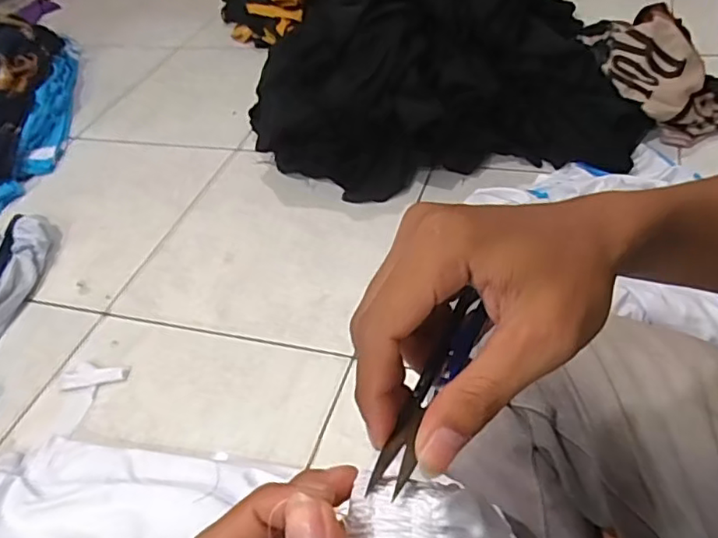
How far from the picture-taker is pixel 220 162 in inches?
44.04

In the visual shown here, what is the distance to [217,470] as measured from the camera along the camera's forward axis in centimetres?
67.8

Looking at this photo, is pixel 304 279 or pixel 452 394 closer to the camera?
pixel 452 394

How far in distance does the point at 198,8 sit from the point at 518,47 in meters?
1.171

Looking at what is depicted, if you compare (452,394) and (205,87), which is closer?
(452,394)

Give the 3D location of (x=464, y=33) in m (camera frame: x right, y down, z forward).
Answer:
(0.175, -0.389, 0.904)

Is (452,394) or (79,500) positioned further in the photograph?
(79,500)

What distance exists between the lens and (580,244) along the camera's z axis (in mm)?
224

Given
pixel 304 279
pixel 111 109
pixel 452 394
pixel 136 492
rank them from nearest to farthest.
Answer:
pixel 452 394 → pixel 136 492 → pixel 304 279 → pixel 111 109

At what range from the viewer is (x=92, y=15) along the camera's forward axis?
5.923ft

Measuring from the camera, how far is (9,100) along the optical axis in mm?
1220

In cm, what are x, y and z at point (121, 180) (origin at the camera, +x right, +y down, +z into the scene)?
(-43.8, -17.4, 114.1)

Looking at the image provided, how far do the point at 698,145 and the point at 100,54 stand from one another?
1490 mm

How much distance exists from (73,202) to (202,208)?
0.250 m

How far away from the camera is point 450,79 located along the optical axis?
35.25 inches

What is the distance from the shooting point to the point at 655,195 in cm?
26.9

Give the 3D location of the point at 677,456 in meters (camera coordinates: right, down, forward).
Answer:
(0.245, 0.142, 0.432)

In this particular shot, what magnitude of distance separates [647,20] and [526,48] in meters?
0.209

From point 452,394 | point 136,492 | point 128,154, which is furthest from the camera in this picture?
point 128,154

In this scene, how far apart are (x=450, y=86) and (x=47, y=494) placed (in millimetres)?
745

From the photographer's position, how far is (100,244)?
1015mm

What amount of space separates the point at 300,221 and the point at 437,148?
0.829 feet

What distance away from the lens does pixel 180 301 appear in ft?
2.948
